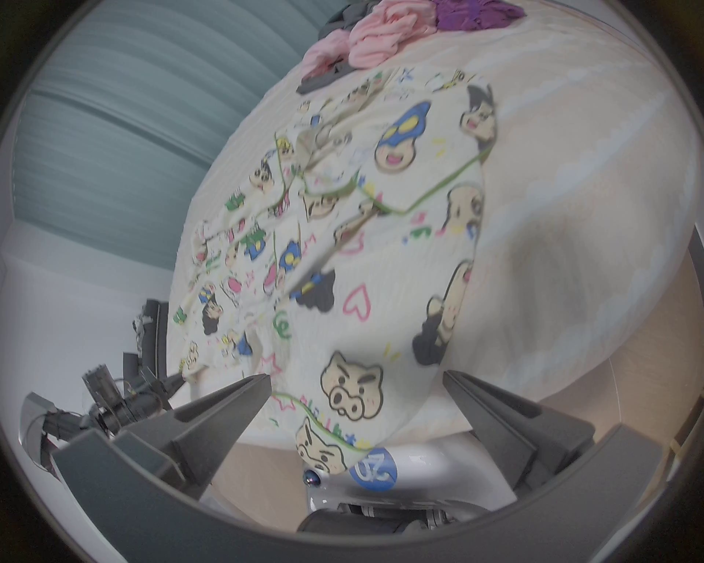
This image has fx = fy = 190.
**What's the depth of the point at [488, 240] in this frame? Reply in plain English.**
Somewhere near 8.8cm.

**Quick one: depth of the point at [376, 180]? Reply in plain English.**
I'd say 11.8cm.

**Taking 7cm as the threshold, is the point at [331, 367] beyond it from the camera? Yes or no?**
Yes

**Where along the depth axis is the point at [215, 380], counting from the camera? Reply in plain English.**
It's roughly 23.3cm from the lens.

